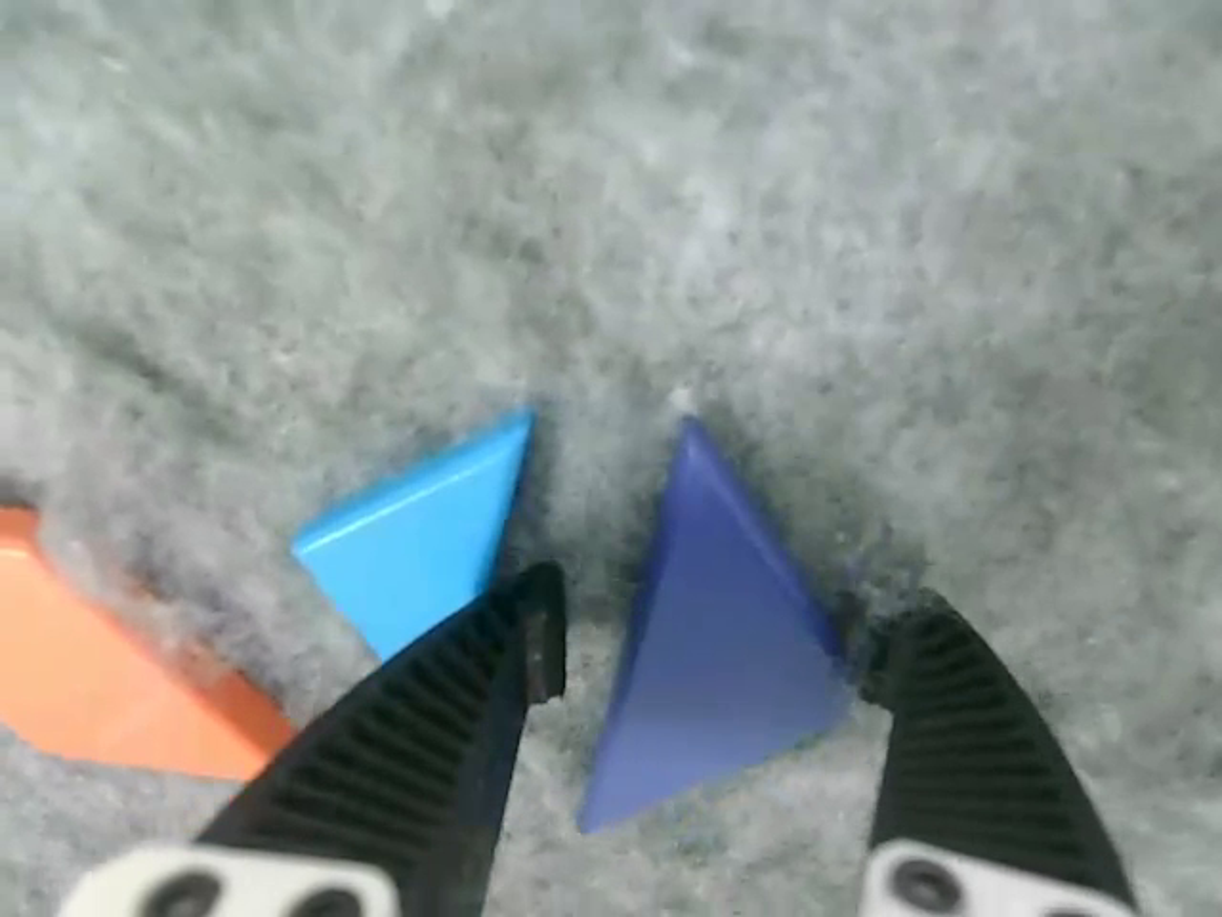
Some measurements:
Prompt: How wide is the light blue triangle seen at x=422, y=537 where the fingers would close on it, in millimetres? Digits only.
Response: 18

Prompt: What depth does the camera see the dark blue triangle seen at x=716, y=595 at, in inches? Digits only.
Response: 4.3

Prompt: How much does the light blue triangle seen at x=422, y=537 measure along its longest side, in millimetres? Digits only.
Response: 30

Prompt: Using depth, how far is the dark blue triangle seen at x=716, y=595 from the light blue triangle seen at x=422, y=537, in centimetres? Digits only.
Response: 3.7

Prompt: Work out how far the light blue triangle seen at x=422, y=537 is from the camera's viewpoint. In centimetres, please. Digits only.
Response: 10.5

